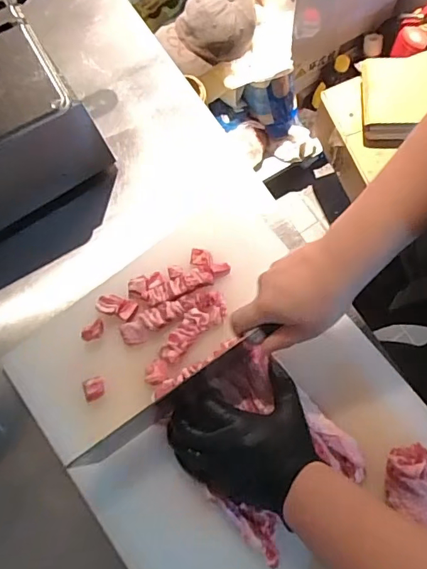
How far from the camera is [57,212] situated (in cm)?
64.2

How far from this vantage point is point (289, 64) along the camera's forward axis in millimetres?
997

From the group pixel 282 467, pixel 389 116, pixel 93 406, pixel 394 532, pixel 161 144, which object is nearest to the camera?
pixel 394 532

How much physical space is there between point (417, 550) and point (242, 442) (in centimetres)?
18.8

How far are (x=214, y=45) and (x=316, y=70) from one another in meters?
0.384

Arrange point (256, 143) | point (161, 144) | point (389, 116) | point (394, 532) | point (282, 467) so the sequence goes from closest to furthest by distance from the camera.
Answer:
point (394, 532), point (282, 467), point (389, 116), point (161, 144), point (256, 143)

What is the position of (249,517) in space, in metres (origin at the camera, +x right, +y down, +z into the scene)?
(0.041, 0.231, 0.519)

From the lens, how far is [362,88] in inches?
36.29

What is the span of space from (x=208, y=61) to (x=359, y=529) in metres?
0.919

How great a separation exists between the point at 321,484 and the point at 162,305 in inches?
9.90

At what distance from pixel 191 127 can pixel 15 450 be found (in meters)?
0.691

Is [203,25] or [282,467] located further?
[203,25]

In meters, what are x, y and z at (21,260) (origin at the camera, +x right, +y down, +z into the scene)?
(-0.252, -0.039, 0.656)

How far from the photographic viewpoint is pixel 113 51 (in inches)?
29.98

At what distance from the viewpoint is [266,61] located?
3.341ft

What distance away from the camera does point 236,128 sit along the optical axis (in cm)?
112.8

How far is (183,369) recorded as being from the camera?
553 millimetres

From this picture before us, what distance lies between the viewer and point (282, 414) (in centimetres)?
50.6

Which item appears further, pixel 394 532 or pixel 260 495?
pixel 260 495

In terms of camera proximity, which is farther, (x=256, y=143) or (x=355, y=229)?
(x=256, y=143)

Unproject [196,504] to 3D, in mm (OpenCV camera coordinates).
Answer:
(-13, 223, 535)

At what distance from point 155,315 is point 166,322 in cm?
1.5

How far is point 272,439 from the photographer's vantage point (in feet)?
1.608
